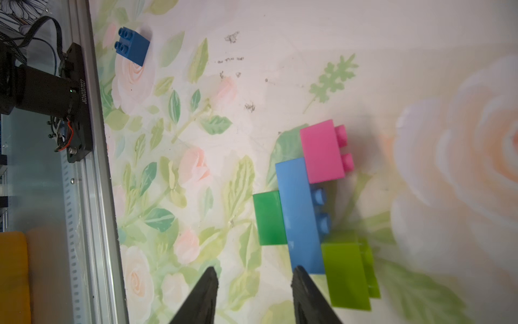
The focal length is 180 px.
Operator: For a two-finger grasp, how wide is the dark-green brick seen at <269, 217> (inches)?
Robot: 0.8 in
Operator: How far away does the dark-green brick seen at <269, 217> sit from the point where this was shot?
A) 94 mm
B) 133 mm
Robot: B) 133 mm
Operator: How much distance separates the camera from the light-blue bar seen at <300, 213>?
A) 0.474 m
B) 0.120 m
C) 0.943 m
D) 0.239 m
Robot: B) 0.120 m
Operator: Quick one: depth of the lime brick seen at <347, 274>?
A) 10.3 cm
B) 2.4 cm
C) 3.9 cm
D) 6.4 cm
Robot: A) 10.3 cm
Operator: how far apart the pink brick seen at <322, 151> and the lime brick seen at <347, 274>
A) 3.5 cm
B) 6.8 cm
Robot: B) 6.8 cm
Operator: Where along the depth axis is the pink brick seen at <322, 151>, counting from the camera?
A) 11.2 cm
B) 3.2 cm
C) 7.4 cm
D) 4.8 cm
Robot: A) 11.2 cm
